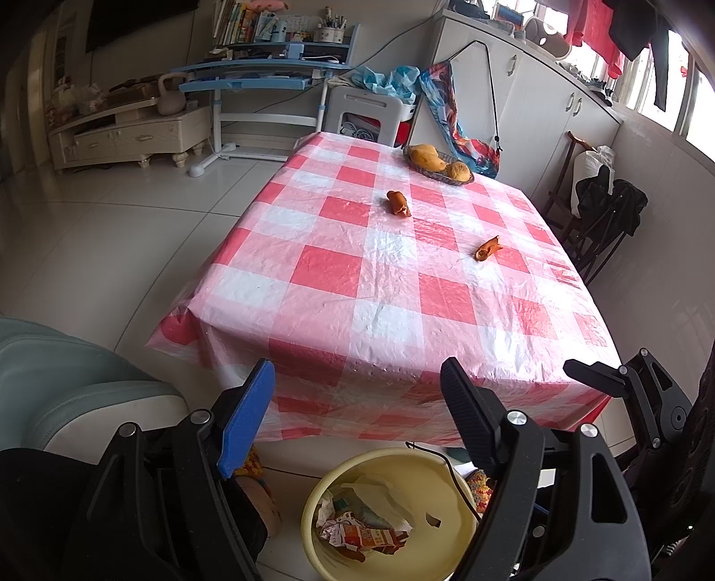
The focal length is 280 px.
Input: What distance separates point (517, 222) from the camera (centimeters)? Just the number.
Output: 42.5
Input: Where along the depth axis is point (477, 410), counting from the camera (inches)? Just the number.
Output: 3.1
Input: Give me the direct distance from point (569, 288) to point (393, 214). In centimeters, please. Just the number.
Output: 28.5
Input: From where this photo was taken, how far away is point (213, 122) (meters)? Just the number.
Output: 1.167
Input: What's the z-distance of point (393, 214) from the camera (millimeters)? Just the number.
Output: 339
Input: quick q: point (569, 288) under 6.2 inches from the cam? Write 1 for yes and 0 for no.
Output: 0
